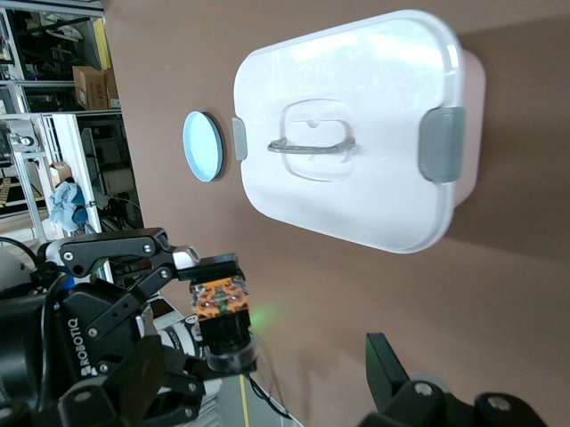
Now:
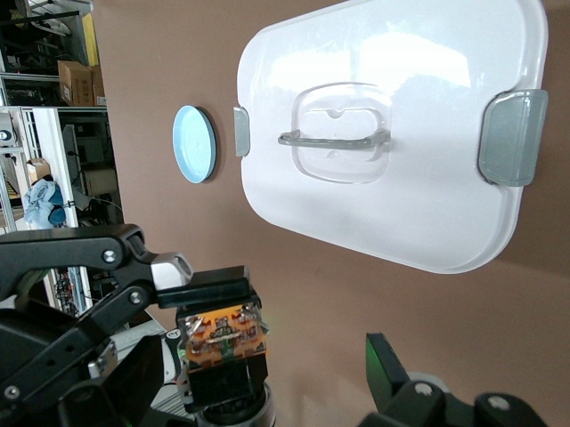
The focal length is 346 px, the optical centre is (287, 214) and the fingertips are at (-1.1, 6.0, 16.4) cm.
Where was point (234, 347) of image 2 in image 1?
[227, 305]
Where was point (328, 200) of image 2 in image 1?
[312, 196]
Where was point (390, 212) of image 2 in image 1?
[359, 204]
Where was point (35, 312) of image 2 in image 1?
[101, 285]
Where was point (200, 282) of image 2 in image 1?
[204, 264]
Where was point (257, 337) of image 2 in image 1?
[242, 298]
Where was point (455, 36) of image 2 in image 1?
[396, 64]
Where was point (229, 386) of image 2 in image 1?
[225, 330]
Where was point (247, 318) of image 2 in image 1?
[234, 286]
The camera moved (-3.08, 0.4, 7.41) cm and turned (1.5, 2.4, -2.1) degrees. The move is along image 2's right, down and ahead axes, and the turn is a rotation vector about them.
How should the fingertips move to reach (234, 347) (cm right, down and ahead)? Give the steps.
Same point in image 1: (227, 305)
Lens distortion: small
With the camera's turn undone = (227, 305) rotated by (-1.5, -2.4, 2.1) degrees = (208, 313)
Shift in y = 313 - 347 = -34 px
Pixels from centre = 313 - 214 = 99 px
Depth = (focal length * move down - pixels from centre * move ahead) / shift = (346 * 0.4 - 99 * 7.41) / (-34) = (138.4 - 733.59) / (-34) = -595.19 / (-34) = 17.5 cm
Right of the camera = (x - centre x) * depth / focal length = (234 - 287) * 17.5 / 346 = -2.7 cm
Down from the camera = (y - centre y) * depth / focal length = (347 - 214) * 17.5 / 346 = 6.7 cm
From the fingertips = (right, down, depth) - fingertips = (-2.7, 6.7, 17.5) - (-1.1, 6.0, 16.4) = (-1.6, 0.7, 1.1) cm
Between the fingers? maybe
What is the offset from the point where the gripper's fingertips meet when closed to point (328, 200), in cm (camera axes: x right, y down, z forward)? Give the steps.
Same point in image 1: (312, 196)
Lens distortion: small
With the camera's turn undone = (312, 196) rotated by (-1.5, -2.4, 2.1) degrees = (298, 206)
Shift in x = 298 - 328 = -30 px
Pixels from centre = 298 - 287 = 11 px
Depth = (focal length * move right - pixels from centre * move ahead) / shift = (346 * (-3.08) - 11 * 7.41) / (-30) = (-1065.68 - 81.51) / (-30) = -1147.19 / (-30) = 38.2 cm
Right of the camera = (x - centre x) * depth / focal length = (328 - 287) * 38.2 / 346 = 4.5 cm
Down from the camera = (y - centre y) * depth / focal length = (200 - 214) * 38.2 / 346 = -1.5 cm
From the fingertips = (right, down, depth) - fingertips = (4.5, -1.5, 38.2) - (-1.1, 6.0, 16.4) = (5.6, -7.5, 21.8) cm
Between the fingers? no
